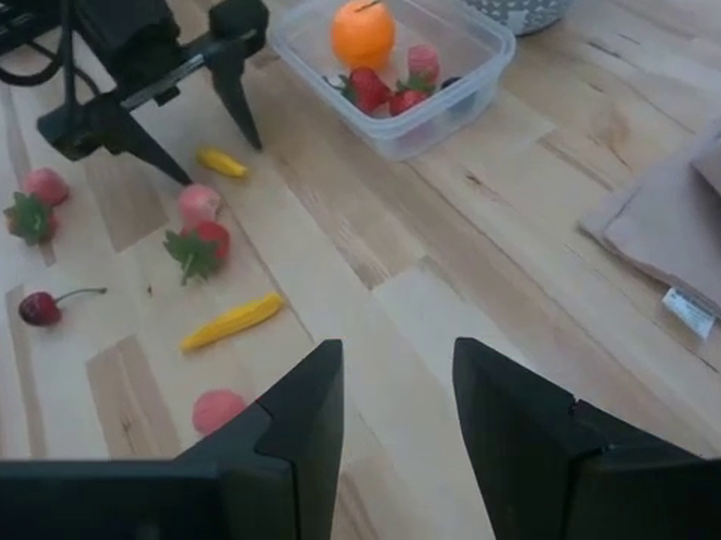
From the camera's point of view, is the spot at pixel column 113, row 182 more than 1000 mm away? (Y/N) N
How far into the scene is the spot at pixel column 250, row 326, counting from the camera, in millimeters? 303 mm
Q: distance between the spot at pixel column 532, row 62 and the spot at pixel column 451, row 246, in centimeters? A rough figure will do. 18 cm
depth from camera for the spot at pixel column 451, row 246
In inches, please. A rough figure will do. 12 in
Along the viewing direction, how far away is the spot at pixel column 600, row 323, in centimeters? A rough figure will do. 26 cm
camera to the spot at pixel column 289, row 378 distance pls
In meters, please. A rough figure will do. 0.08 m
